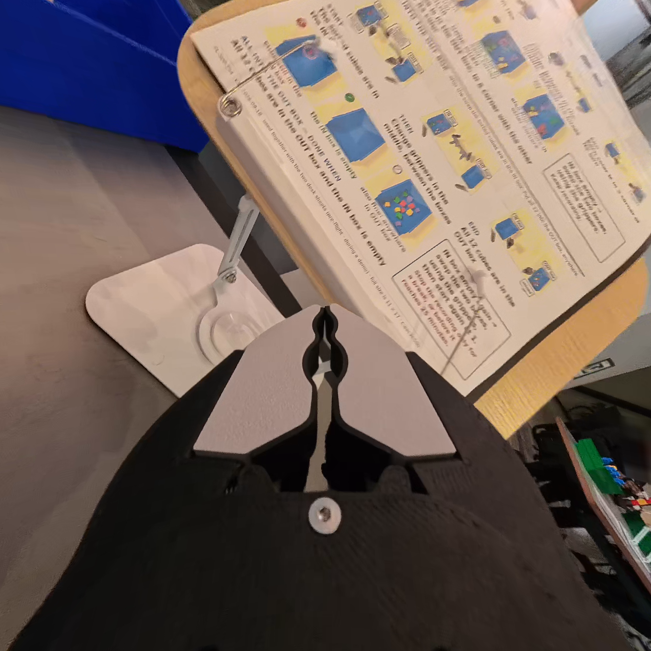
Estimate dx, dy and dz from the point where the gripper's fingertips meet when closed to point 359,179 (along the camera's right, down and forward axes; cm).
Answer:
(2.3, -8.7, 3.5)

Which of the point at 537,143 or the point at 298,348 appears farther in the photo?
the point at 537,143

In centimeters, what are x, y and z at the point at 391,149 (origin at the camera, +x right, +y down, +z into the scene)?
(4.5, -12.0, 18.6)

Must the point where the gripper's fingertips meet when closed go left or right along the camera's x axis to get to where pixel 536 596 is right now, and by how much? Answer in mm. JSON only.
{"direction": "right", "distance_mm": 32}

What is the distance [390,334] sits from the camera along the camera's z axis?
155mm

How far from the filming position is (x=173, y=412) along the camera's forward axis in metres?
0.073

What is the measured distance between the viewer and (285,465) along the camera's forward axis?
0.071 m

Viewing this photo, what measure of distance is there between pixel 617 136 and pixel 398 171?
22.6 centimetres

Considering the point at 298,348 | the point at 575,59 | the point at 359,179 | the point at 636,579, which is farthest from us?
the point at 636,579

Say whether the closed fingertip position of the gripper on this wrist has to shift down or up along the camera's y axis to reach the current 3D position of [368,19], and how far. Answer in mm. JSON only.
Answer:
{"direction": "up", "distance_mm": 203}

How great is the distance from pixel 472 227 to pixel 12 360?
12.42 inches

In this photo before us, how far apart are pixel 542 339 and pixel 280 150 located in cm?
22.1

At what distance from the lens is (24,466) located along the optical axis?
0.512 feet

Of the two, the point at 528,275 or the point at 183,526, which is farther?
the point at 528,275

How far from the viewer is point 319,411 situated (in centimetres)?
33.5

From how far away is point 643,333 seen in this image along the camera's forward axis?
4088 millimetres

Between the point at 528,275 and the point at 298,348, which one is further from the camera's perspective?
the point at 528,275

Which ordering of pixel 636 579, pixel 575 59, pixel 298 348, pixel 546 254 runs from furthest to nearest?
pixel 636 579, pixel 575 59, pixel 546 254, pixel 298 348

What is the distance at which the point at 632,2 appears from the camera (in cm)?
228.6

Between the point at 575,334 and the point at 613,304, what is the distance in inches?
1.71

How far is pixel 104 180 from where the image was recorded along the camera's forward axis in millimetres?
278

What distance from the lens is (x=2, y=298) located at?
18.3 cm

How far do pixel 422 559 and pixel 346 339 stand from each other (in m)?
0.066

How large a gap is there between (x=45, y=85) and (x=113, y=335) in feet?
0.773

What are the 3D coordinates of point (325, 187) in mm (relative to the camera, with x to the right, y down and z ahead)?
(0, -87, 172)

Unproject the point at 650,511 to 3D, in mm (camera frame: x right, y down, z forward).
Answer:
(1971, 1127, 1658)

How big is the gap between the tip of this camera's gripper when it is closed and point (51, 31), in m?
0.312
